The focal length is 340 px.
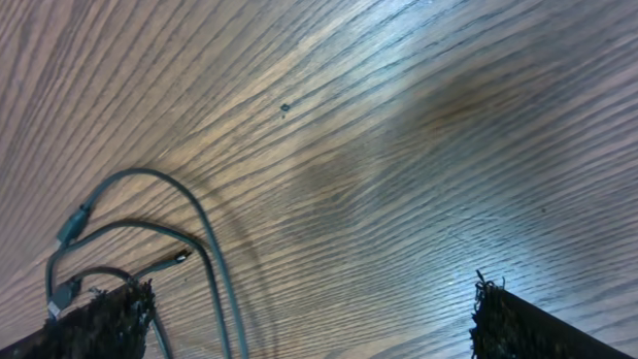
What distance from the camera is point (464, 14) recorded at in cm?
13.3

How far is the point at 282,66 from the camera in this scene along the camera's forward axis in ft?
0.541

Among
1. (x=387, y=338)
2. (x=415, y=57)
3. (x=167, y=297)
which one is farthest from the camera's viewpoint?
(x=167, y=297)

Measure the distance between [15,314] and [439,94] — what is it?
17.69 inches

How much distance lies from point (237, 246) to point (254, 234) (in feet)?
0.053

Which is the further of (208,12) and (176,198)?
(176,198)

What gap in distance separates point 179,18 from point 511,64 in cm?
16.1

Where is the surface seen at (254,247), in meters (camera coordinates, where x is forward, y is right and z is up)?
(0.208, -0.040, -0.042)

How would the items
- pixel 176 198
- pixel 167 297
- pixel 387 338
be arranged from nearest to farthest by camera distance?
1. pixel 387 338
2. pixel 176 198
3. pixel 167 297

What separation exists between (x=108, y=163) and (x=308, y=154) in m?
0.148

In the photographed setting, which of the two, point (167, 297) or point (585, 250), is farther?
point (167, 297)

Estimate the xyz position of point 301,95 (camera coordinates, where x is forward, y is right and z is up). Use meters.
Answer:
(0.166, -0.009, 0.042)

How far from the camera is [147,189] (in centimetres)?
22.2

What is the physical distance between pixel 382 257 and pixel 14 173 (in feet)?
0.971

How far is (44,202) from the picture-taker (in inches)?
10.44

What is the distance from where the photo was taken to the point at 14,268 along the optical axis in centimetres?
31.3

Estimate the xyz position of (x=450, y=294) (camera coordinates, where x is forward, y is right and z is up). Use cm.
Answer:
(17.4, 6.9, -6.0)

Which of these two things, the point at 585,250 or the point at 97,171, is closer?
the point at 585,250

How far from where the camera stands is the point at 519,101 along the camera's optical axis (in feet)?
0.446

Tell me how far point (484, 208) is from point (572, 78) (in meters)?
0.062

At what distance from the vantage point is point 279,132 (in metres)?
0.177

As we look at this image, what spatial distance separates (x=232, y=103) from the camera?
0.593ft

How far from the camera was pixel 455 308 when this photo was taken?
0.575ft
